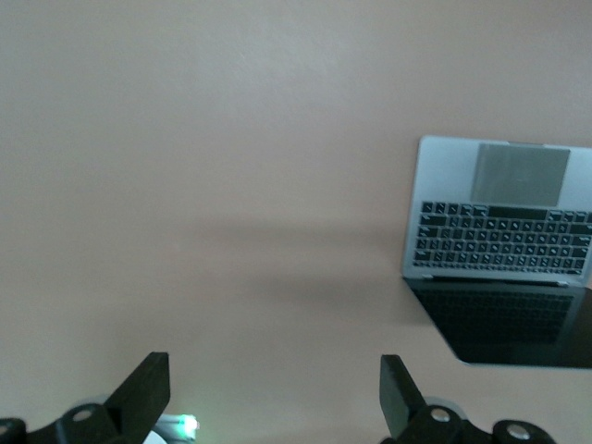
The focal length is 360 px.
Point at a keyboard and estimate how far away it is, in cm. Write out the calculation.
Location: (463, 236)
Edge pixels: (501, 270), (504, 207)
Size in pixels = √((504 - 501)² + (270 - 207)²) = 63 px
Actual size ≈ 9.8 cm
Distance = focal length · actual size / size in pixels = 360 · 9.8 / 63 = 56.0 cm
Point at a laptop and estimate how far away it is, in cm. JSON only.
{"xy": [498, 256], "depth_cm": 54.0}
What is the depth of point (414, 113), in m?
0.491
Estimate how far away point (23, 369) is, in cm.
56.5
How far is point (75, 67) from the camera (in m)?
0.458
